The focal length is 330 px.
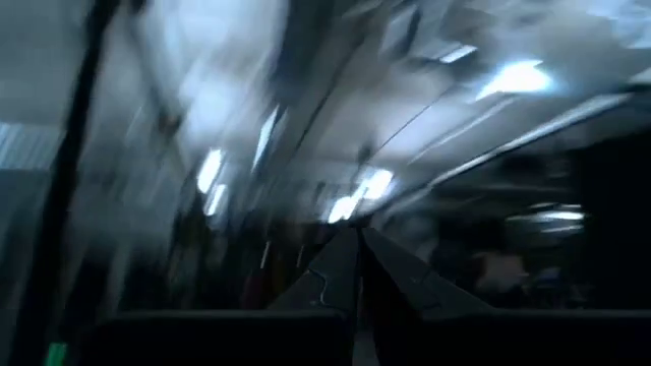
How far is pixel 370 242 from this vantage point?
9.2 centimetres

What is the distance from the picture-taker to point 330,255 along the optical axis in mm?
83

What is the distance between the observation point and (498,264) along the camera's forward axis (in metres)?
4.37

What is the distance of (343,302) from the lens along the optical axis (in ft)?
0.20

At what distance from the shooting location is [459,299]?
2.45 inches

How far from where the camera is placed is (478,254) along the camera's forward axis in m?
4.46

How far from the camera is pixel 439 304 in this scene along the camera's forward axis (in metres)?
0.06

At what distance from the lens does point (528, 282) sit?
4.25m
